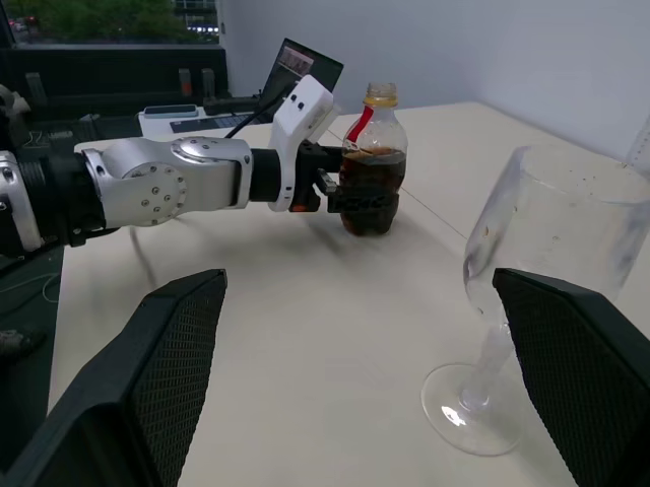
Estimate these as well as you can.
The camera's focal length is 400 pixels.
(1) Give the depth of the surface at (159,192) relative to the camera. Use a full sentence.
Solution: The camera's distance to the surface at (159,192) comes out to 30.8cm.
(2) checking depth order, the surface at (462,469) or the surface at (457,220) nearer the camera? Use a full sentence.
Solution: When the surface at (462,469) and the surface at (457,220) are compared by distance to the camera, the closer is the surface at (462,469).
(3) How far from the camera would you say the surface at (24,259) is? Use a full sentence.
Solution: The camera's distance to the surface at (24,259) comes out to 28.7cm.
